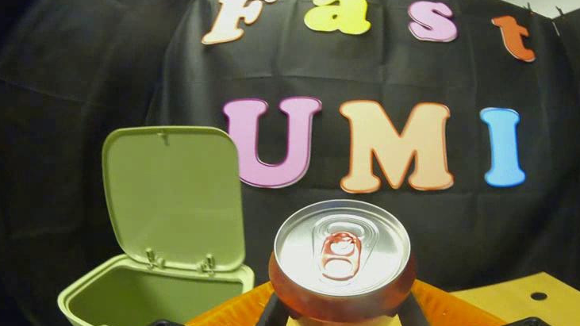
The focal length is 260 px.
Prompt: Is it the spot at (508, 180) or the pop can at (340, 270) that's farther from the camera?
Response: The spot at (508, 180).

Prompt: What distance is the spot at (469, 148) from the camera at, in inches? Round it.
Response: ~24 inches.

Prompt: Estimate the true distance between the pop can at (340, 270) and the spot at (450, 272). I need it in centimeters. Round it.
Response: ~79 centimeters.

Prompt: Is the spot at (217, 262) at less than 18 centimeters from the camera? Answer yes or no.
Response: No.

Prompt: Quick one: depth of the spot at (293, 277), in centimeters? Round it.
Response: ~9 centimeters.

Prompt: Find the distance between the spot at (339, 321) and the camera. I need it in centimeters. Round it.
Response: ~8 centimeters.

